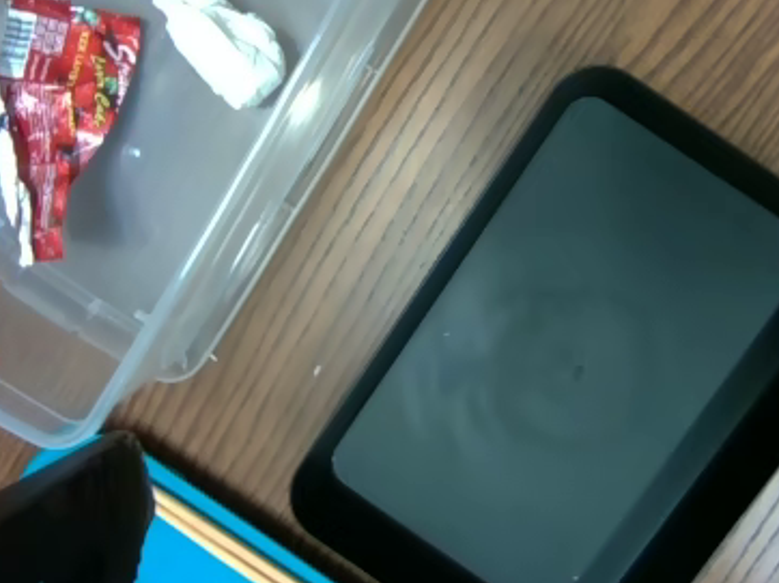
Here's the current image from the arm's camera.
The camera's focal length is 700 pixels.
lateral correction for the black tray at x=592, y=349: right
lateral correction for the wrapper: left
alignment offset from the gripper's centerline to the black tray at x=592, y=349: right: 5.8 cm / down: 14.3 cm
